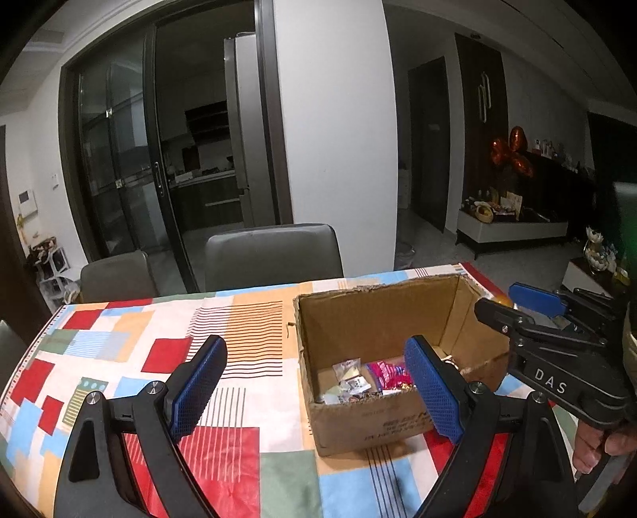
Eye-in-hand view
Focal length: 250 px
Tell me the distance from the viewpoint to the open cardboard box at (358, 315). I need it in cm.
30.3 cm
Do you have the patterned tablecloth in sight?
Yes
